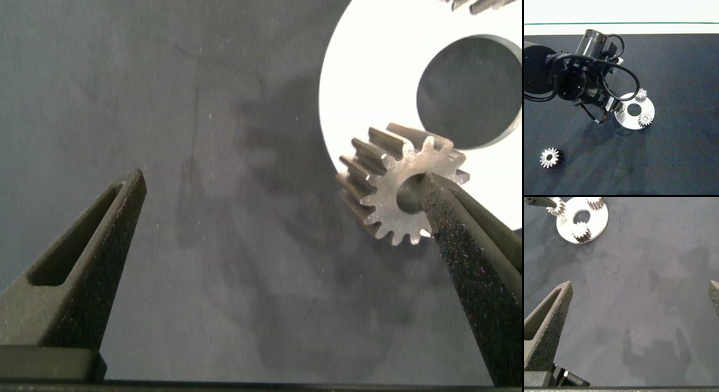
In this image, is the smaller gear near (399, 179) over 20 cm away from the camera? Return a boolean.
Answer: False
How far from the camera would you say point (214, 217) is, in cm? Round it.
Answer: 19 cm.
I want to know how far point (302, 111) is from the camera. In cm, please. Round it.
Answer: 17 cm.
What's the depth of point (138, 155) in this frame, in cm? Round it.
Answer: 19 cm.
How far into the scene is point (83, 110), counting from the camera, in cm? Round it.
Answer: 18 cm.
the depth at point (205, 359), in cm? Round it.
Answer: 22 cm.
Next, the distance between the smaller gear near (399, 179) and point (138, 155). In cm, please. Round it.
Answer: 13 cm.
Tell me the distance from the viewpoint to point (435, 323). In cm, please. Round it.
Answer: 20 cm.
